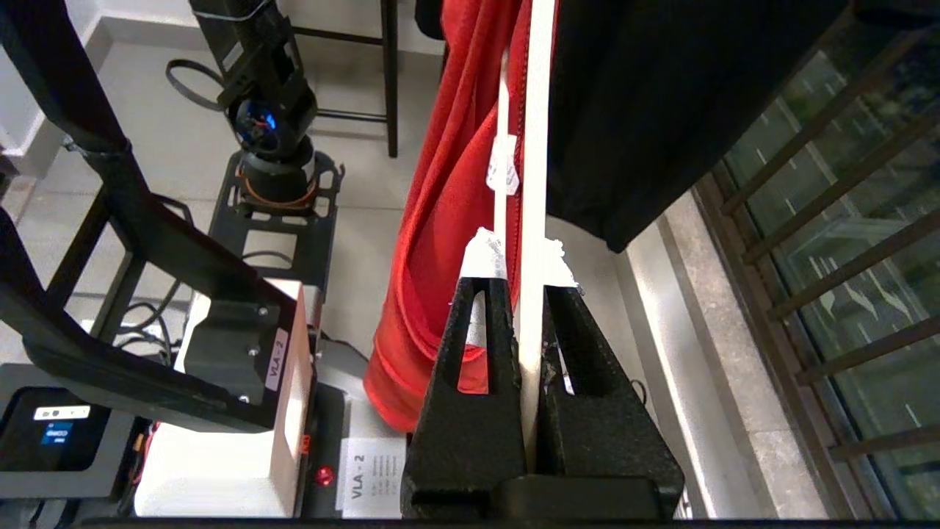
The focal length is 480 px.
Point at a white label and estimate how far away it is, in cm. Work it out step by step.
Position in the image: (275, 366)
Edges: (270, 390), (284, 329)
Apparent size = sqrt((284 - 270)^2 + (390 - 329)^2) = 63 px
Real size ≈ 4.0 cm
Distance = focal length * real size / apparent size = 480 * 4.0 / 63 = 30.5 cm
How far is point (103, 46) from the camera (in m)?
1.432
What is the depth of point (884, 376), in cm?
73.2
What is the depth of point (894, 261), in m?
0.719
